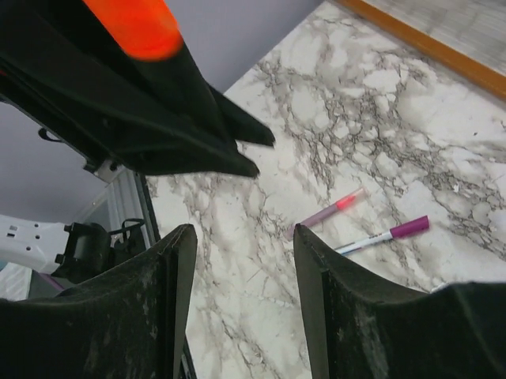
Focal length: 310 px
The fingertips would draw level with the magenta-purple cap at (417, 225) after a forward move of 105 mm.
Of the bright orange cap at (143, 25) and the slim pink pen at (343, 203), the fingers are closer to the bright orange cap.
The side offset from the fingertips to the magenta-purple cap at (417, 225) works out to 181 mm right.
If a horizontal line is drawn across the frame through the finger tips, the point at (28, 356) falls below it.
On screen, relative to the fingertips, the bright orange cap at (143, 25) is higher.
